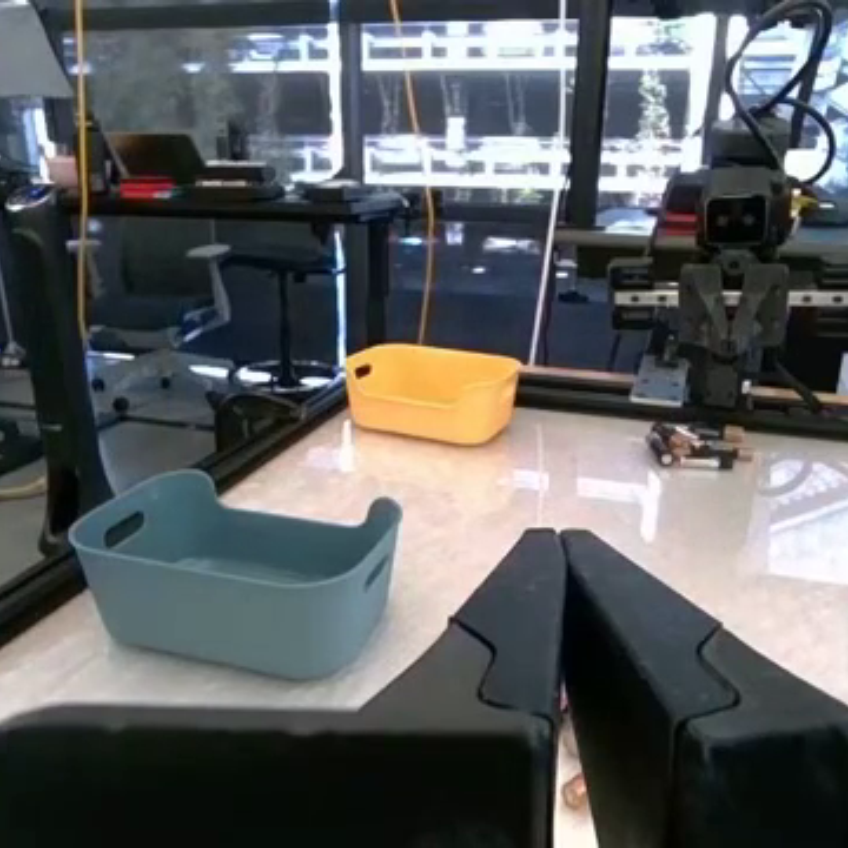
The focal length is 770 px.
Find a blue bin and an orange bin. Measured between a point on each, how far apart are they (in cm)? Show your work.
Blue bin: at (236, 587), depth ~ 33.8 cm
Orange bin: at (394, 375), depth ~ 74.3 cm
Offset in the image plane ~ 12.8 cm
Depth offset = 74.3 - 33.8 = 40.5 cm
Distance = sqrt(offset in the image plane**2 + depth offset**2) = sqrt(12.8**2 + 40.5**2) = 42.5 cm
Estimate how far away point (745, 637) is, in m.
0.410
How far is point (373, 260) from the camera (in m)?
2.243
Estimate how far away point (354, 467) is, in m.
0.617
